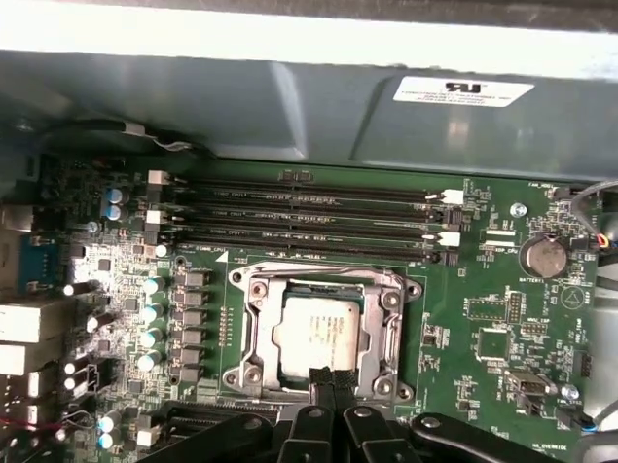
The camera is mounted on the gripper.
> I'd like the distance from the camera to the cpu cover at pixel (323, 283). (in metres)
Looks like 0.201 m.
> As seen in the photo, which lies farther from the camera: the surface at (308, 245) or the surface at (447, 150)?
The surface at (308, 245), by depth.
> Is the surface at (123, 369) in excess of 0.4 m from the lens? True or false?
False
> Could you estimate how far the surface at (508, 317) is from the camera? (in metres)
0.203 m or so.
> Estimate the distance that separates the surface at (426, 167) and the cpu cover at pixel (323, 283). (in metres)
Somewhere around 0.080 m.
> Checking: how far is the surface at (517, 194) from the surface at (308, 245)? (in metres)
Approximately 0.114 m.
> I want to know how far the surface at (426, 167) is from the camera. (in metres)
Around 0.197 m.
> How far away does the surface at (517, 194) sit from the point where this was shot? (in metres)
Maybe 0.202 m.
